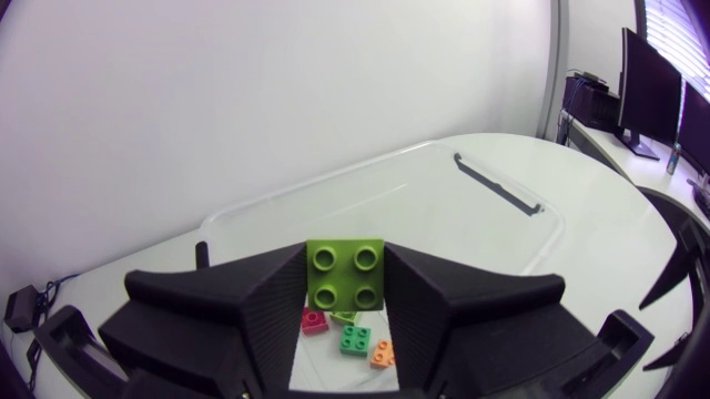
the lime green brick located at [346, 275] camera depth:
3.8 inches.
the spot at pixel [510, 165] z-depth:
21.5 inches.
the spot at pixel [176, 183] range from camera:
15.9 inches.
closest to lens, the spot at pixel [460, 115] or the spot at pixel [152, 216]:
The spot at pixel [152, 216].
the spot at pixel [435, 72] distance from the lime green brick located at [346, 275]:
25.5 inches.
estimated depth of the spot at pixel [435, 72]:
23.6 inches.
